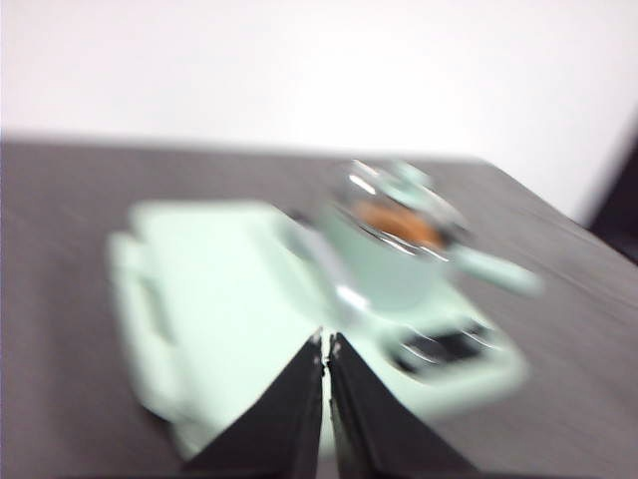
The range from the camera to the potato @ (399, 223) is 48.0 cm.
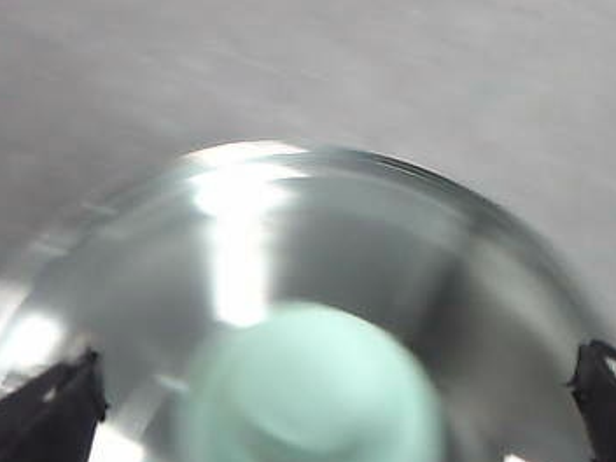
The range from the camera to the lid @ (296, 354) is 14.7 cm.
